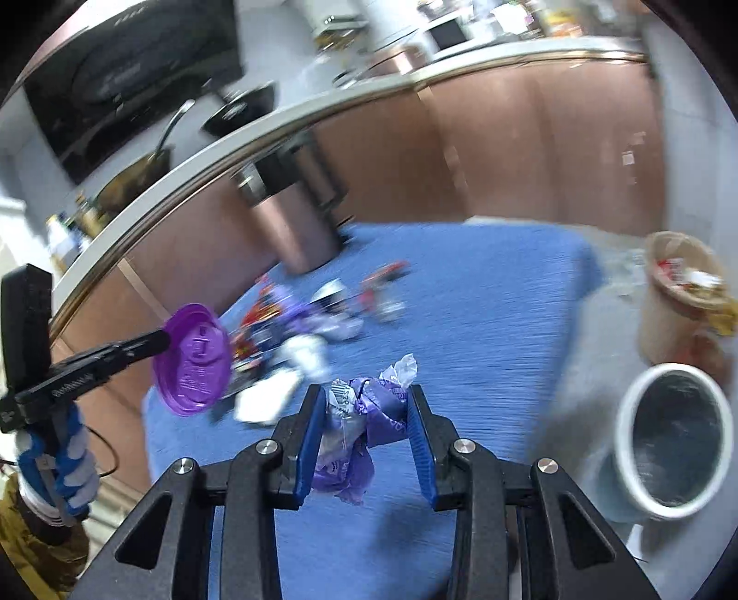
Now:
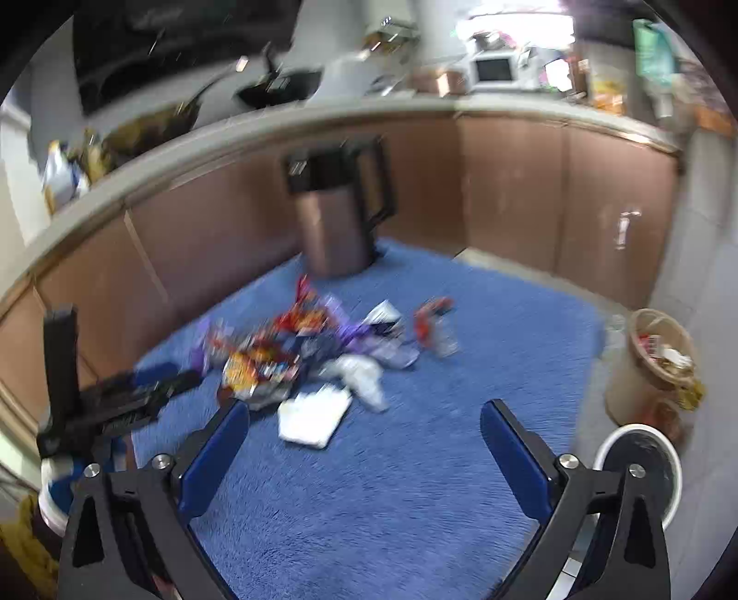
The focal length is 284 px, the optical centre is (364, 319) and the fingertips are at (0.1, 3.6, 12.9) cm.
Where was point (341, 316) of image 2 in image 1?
[290, 302]
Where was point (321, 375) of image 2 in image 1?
[276, 359]
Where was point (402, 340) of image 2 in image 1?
[351, 313]
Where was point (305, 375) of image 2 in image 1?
[265, 362]
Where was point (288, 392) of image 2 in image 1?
[254, 380]
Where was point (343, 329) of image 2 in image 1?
[287, 313]
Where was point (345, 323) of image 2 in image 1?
[291, 307]
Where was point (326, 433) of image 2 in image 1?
[274, 411]
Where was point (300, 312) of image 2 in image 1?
[263, 306]
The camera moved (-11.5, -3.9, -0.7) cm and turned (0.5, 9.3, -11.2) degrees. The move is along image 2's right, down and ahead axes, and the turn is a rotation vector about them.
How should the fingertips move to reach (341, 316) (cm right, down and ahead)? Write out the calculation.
Same point in image 1: (290, 302)
Lens distortion: small
Without the rotation = (290, 302) rotated by (-0.5, -9.3, 11.2) degrees = (243, 284)
Disparity in x = 243 − 341 = -98 px
Pixels from centre = 243 − 364 = -121 px
Depth = (focal length × move right − pixels from centre × move ahead) / disparity = (284 × (-11.5) − (-121) × (-0.7)) / (-98) = (-3266 − 84.7) / (-98) = -3350.7 / (-98) = 34.2 cm
Right of the camera = (x − centre x) × depth / focal length = (341 − 364) × 34.2 / 284 = -2.8 cm
Down from the camera = (y − centre y) × depth / focal length = (316 − 319) × 34.2 / 284 = -0.4 cm
Offset = (right, down, depth) − fingertips = (-2.8, -0.4, 34.2) − (0.1, 3.6, 12.9) = (-2.9, -4.0, 21.3) cm
Between the fingers? no
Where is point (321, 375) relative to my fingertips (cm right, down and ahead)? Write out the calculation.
Same point in image 1: (276, 359)
Lens distortion: small
Without the rotation = (276, 359) rotated by (-0.5, -9.3, 11.2) degrees = (215, 341)
Disparity in x = 215 − 321 = -106 px
Pixels from centre = 215 − 364 = -149 px
Depth = (focal length × move right − pixels from centre × move ahead) / disparity = (284 × (-11.5) − (-149) × (-0.7)) / (-106) = (-3266 − 104.3) / (-106) = -3370.3 / (-106) = 31.8 cm
Right of the camera ≈ -4.9 cm
Down from the camera ≈ 6.4 cm
Offset = (right, down, depth) − fingertips = (-4.9, 6.4, 31.8) − (0.1, 3.6, 12.9) = (-5.0, 2.8, 18.9) cm
Between the fingers? no
